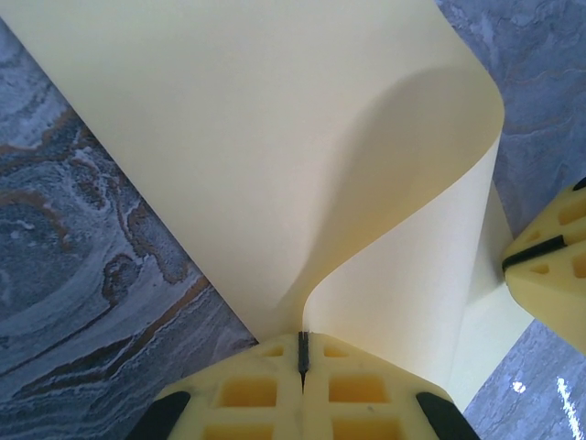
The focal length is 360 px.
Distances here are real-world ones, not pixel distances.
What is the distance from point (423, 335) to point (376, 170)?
57 millimetres

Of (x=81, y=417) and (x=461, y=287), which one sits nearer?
(x=81, y=417)

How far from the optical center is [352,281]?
100 mm

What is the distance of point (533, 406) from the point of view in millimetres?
159

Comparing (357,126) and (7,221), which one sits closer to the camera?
(7,221)

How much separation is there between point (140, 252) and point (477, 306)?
11.6 centimetres

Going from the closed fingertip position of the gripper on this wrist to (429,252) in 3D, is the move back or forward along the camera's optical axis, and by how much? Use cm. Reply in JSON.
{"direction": "forward", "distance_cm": 2.0}

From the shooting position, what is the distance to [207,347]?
8.5 cm

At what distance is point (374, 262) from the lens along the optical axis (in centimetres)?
10.3

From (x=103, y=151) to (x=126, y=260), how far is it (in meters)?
0.022

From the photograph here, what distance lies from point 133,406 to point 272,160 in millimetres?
63

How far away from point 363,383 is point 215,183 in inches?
2.02

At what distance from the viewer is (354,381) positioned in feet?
0.225

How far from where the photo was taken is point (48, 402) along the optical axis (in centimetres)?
7.1

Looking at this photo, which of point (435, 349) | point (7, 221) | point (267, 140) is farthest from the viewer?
point (435, 349)

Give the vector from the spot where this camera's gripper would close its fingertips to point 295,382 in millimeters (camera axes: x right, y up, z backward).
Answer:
(-2, 6, 28)

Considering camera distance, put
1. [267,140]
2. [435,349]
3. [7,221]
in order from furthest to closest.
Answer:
[435,349] > [267,140] > [7,221]

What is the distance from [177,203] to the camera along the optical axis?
7.7cm

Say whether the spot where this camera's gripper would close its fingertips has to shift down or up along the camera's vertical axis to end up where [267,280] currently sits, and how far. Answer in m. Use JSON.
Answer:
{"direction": "up", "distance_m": 0.020}

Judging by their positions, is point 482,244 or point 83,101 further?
point 482,244

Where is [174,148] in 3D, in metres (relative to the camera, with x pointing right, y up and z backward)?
(-0.026, 0.015, -0.075)

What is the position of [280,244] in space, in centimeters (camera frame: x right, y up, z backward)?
(-0.4, -0.6, -8.9)

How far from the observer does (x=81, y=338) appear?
0.072 metres

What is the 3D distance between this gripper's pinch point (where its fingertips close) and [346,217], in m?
0.038

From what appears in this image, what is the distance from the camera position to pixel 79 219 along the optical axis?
0.069m

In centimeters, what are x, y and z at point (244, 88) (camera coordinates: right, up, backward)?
(-1.2, 3.0, -8.1)
